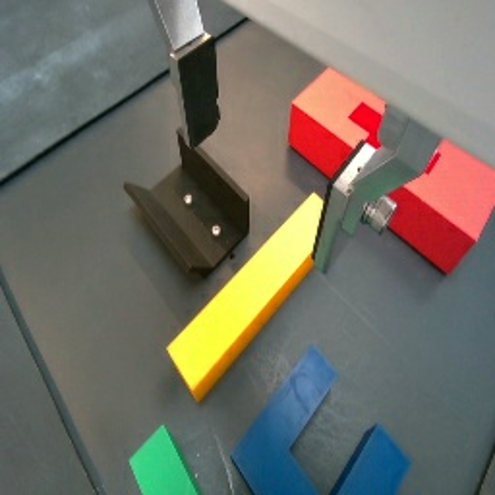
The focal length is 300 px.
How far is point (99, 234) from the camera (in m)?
0.360
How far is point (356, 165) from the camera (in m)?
0.116
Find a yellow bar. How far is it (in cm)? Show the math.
Pixel: (205, 349)
Endpoints: (232, 277), (274, 312)
Apparent size = sqrt((274 - 232)**2 + (312 - 277)**2) = 55 px
Physical size ~ 5.1 cm
Depth = focal length * physical size / apparent size = 300 * 5.1 / 55 = 27.8 cm
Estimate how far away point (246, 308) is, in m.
0.278
